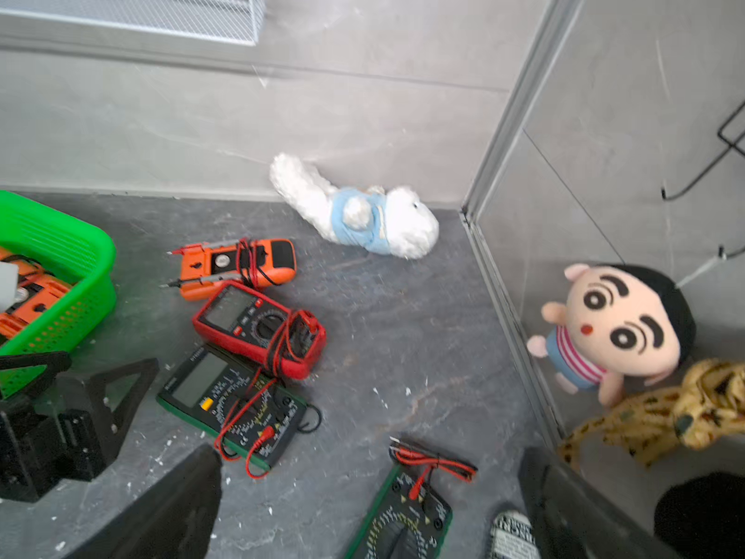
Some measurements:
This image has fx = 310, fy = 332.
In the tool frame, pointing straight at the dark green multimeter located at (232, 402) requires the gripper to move down.
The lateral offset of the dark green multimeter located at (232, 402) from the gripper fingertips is 0.175 m left.
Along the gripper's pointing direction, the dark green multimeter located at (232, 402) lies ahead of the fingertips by 0.210 m.
